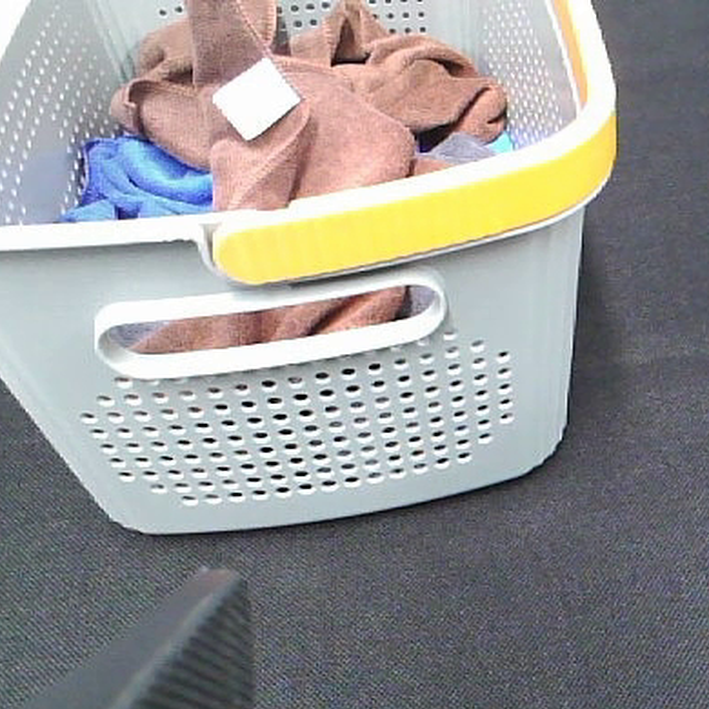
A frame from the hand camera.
Is the reddish-brown towel at 282,109 located right or left of the gripper in the camera view?
A) left
B) right
Answer: A) left
Which sideways direction, as seen in the image, moves the gripper away from the blue cloth at 133,179?
A) right
B) left
Answer: A) right
Would the gripper have to move left to line up with the grey perforated basket at 326,408?
A) Yes
B) No
Answer: A) Yes
For moving the reddish-brown towel at 282,109 to the grey perforated basket at 326,408, state the direction in the image: up or down.
A) down
B) up
Answer: A) down
Judging by the image, which way, down or up, should the blue cloth at 133,179 go to reach the grey perforated basket at 326,408?
A) down
B) up
Answer: A) down
